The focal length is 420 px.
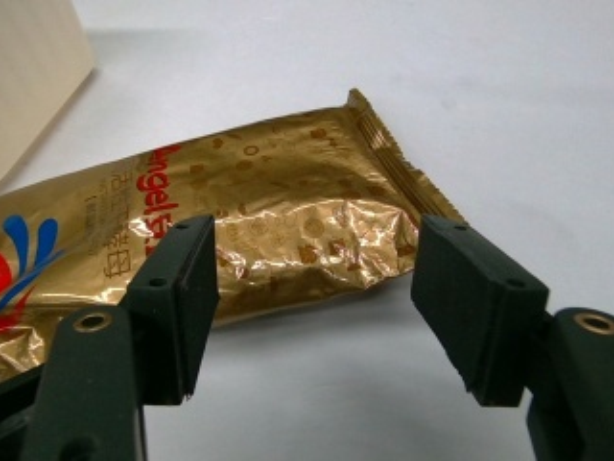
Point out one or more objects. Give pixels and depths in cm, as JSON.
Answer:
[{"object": "gold packet", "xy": [281, 210], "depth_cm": 13.5}]

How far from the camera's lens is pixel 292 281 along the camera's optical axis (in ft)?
0.41

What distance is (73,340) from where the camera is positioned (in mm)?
60

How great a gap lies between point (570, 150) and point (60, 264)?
19.8cm

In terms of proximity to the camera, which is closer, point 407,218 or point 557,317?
point 557,317

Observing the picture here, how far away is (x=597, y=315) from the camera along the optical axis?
0.227 feet

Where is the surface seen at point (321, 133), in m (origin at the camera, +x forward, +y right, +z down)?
(0.162, 0.005, -0.038)

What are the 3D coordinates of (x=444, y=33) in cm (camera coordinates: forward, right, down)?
(23.8, 7.6, -11.0)

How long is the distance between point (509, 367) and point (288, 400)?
2.82 inches

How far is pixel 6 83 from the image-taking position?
189 millimetres

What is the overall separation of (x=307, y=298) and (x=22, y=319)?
0.10m

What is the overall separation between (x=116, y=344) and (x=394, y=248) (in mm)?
88

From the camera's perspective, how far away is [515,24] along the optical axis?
0.24 meters

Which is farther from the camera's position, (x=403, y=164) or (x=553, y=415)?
(x=403, y=164)

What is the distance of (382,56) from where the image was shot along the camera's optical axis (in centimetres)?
23.1

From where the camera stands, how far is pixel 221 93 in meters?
0.23

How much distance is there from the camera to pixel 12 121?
0.20 metres

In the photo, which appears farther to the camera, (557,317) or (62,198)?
(62,198)
